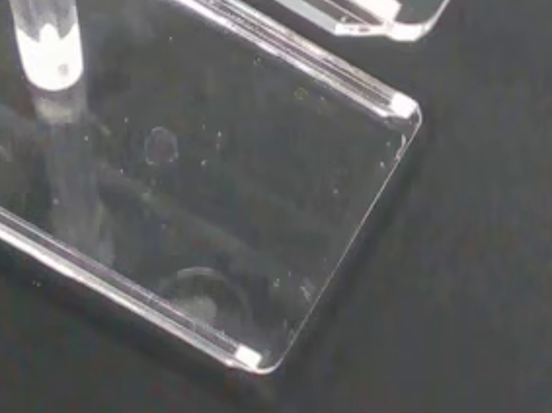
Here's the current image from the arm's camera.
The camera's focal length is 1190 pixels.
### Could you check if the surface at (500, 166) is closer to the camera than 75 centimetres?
yes

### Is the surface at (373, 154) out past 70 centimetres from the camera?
no

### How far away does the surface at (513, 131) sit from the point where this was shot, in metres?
about 0.366 metres

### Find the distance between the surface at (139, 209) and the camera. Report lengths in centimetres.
about 34.7 centimetres

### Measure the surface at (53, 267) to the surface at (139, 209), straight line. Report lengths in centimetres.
about 2.8 centimetres

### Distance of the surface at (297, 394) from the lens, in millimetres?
about 333 millimetres

